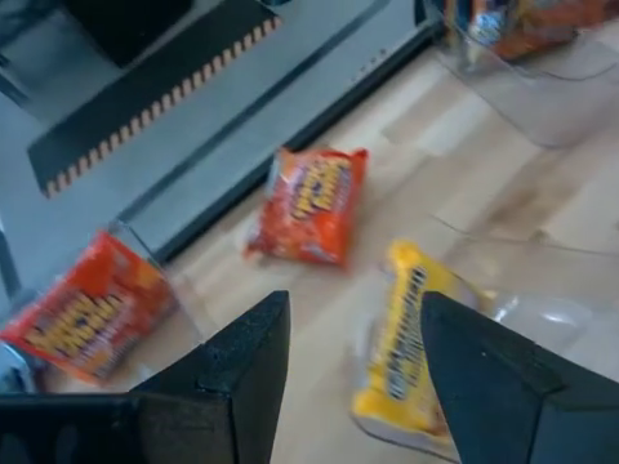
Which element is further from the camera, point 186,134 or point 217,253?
point 186,134

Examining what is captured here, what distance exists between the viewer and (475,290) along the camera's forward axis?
0.344 m

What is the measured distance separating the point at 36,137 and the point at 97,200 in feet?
2.338

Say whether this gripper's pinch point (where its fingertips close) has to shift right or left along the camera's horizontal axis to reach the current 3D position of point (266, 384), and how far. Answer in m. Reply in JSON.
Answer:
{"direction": "left", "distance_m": 0.021}

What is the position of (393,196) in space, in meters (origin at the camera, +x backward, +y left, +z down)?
(-0.470, -0.095, -0.040)

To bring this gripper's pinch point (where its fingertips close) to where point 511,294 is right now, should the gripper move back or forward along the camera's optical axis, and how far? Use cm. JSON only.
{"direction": "forward", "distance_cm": 27.3}

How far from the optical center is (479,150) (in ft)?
1.522

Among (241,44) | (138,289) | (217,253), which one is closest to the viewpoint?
(138,289)

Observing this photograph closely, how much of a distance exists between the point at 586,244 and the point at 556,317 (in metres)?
0.079

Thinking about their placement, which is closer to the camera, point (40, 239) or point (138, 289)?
point (138, 289)

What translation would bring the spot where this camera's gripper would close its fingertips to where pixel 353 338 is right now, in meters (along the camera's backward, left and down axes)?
(-0.301, -0.031, 0.085)

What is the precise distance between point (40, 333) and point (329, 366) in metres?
0.288

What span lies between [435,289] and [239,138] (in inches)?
63.36

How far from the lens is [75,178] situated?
6.587 ft

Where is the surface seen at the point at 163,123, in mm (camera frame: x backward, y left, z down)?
(-2007, 698, -520)

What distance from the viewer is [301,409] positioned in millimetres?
394

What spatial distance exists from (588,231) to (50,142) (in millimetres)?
2461

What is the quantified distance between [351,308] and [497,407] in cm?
36.0

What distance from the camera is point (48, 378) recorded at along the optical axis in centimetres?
49.0

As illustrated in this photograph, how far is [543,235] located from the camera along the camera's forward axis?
1.305 ft

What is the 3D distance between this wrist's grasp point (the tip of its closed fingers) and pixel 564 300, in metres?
0.337

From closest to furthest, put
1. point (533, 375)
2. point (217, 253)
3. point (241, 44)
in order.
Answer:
point (533, 375)
point (217, 253)
point (241, 44)

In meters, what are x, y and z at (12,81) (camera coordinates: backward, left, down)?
(-2.548, 1.799, -0.910)

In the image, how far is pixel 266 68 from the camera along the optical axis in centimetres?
196.7

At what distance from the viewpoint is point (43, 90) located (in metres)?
2.420

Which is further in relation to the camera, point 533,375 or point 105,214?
point 105,214

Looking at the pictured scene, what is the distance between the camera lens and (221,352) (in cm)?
7.1
